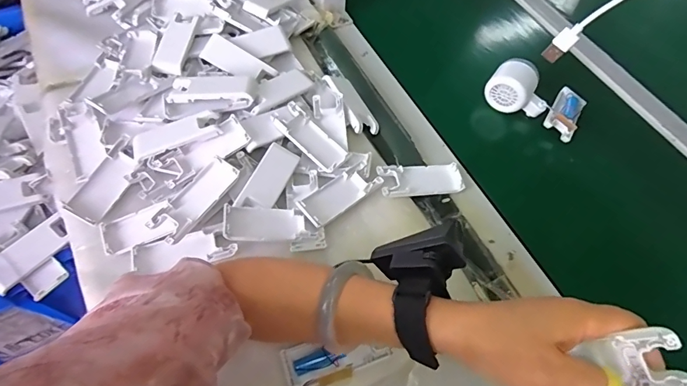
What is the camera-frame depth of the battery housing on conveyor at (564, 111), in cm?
57.9
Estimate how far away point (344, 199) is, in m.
0.457
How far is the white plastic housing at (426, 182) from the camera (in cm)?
49.8
